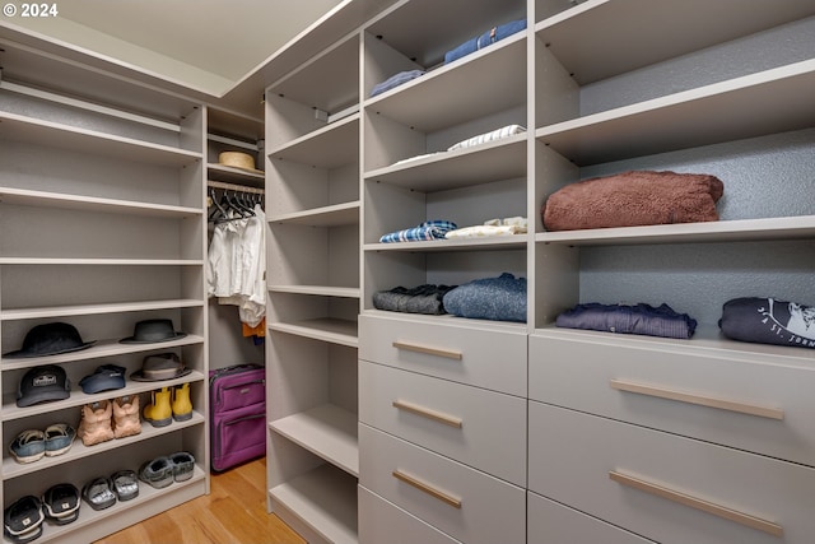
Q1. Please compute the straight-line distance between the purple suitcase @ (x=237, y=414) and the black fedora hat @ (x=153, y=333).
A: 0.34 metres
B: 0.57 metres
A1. B

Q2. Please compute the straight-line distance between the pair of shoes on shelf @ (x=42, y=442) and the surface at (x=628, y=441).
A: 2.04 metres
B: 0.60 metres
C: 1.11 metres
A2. A

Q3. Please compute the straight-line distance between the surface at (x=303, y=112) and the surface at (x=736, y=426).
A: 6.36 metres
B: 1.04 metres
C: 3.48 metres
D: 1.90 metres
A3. D

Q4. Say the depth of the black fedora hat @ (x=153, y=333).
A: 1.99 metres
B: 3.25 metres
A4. A

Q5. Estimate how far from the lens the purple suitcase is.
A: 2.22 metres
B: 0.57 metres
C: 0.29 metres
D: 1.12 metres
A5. A

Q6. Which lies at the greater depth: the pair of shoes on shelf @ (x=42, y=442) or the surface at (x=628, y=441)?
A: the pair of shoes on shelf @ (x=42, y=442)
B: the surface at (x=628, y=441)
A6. A

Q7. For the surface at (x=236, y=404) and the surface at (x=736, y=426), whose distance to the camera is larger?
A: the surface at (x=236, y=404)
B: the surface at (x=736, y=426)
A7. A

